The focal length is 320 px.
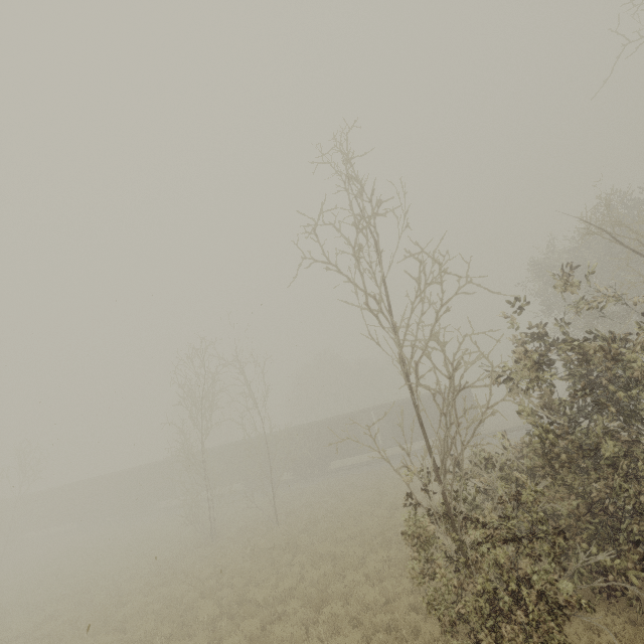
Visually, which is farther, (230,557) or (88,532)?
(88,532)

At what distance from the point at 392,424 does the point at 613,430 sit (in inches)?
960

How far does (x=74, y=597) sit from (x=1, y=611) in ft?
15.5

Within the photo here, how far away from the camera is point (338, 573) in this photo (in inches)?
455

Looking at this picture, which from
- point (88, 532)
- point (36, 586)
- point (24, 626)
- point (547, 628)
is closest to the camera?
point (547, 628)

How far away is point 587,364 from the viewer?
630 cm

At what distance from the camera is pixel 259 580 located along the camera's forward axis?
41.0 feet

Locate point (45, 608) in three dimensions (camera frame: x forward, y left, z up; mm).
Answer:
(15008, 12874, -13343)

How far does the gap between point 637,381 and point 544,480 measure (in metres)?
2.82

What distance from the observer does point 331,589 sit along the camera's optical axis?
1018cm

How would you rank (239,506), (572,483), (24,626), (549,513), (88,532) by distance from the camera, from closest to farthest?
(572,483)
(549,513)
(24,626)
(239,506)
(88,532)

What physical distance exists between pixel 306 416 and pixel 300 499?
28111 mm

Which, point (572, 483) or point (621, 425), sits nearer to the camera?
point (621, 425)

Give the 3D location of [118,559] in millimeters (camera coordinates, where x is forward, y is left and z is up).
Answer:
(20516, 12983, -15162)

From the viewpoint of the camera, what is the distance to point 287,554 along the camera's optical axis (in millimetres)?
13516

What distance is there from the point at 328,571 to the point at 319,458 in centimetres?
1926

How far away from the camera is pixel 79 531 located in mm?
34000

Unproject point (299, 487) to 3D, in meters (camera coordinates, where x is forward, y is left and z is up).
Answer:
(28.17, 1.98, -14.48)

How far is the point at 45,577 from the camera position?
64.3ft

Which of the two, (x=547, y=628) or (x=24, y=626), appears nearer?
(x=547, y=628)

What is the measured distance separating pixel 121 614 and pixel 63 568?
44.1 ft

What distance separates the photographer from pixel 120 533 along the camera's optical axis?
28875 millimetres
